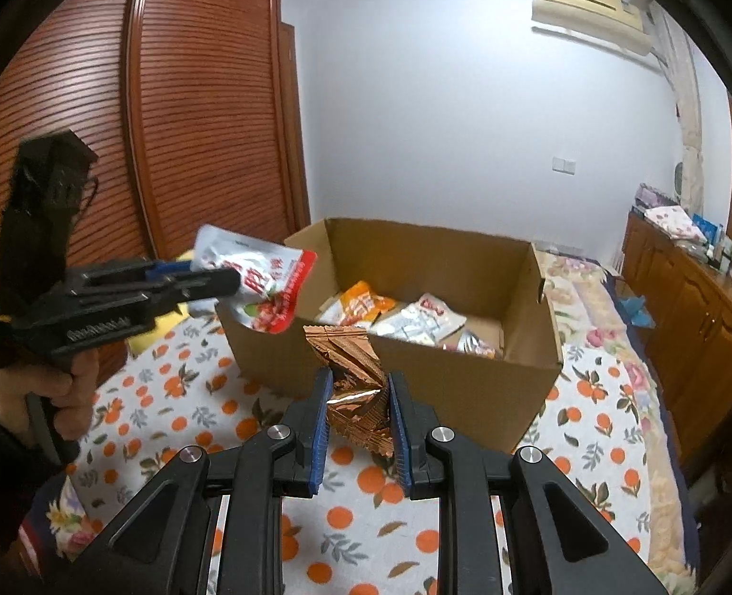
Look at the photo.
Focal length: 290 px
The distance between the lens and the orange snack bag at (361, 302) is 16.4 inches.
Checking the silvery-white packet at (418, 321) against the crumpled copper-coloured foil packet at (354, 366), the farther from the camera turns out to be the silvery-white packet.
Seen from the camera, point (356, 140) lies at a depth of 77.0 inches.
The Euclidean distance from the orange snack bag at (361, 302) to the crumpled copper-coloured foil packet at (354, 366) measures 11.7 inches.
In camera coordinates, point (134, 252) has a depth of 26.3 inches.
Of the two, point (158, 280) and point (136, 222), the farther is point (136, 222).
From the lens, point (367, 247) is about 17.0 inches away.
